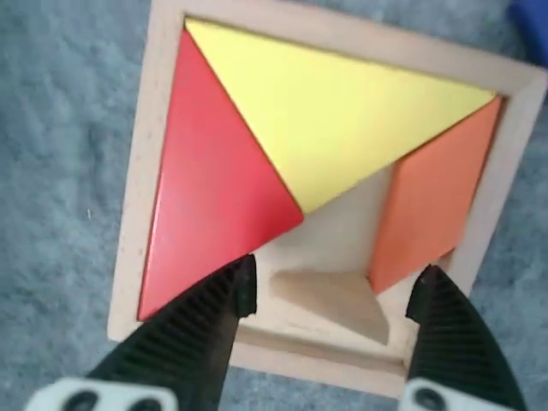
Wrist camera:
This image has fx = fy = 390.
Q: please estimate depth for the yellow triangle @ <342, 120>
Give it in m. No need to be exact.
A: I'd say 0.12 m.
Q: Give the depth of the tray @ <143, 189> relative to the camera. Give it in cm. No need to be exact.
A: Approximately 13 cm.
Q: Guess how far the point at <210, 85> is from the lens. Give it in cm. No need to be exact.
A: Roughly 12 cm.
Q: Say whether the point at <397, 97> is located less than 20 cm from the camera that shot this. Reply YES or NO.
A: YES
